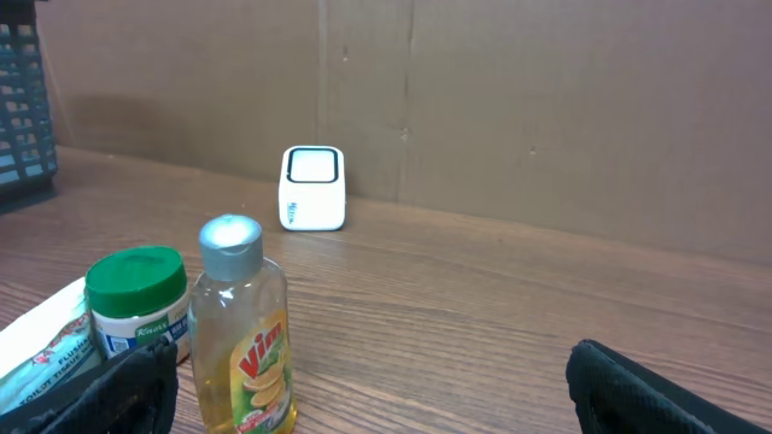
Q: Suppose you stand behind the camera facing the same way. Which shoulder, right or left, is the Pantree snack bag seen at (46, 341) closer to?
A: left
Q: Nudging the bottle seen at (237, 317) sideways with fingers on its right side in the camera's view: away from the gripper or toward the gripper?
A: away from the gripper
